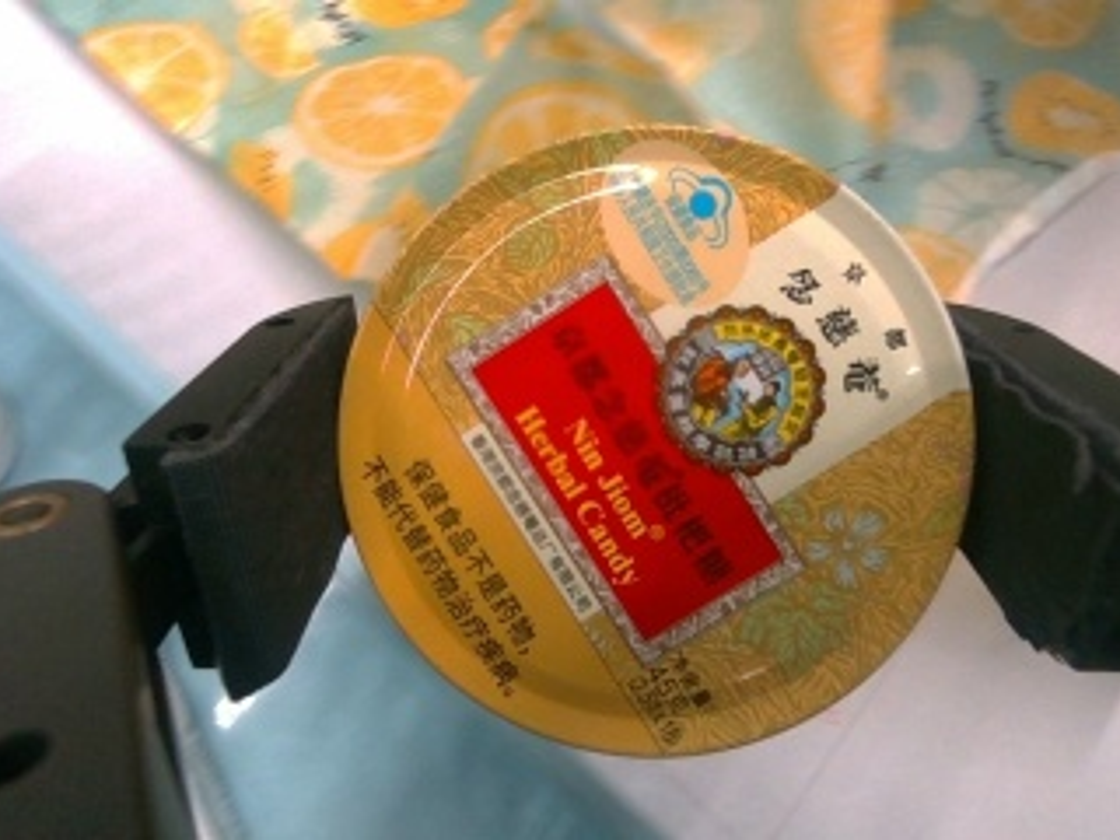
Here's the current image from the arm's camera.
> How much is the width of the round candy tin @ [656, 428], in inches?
That'd be about 2.5 in.
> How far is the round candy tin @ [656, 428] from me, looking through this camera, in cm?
The depth is 7.6 cm.
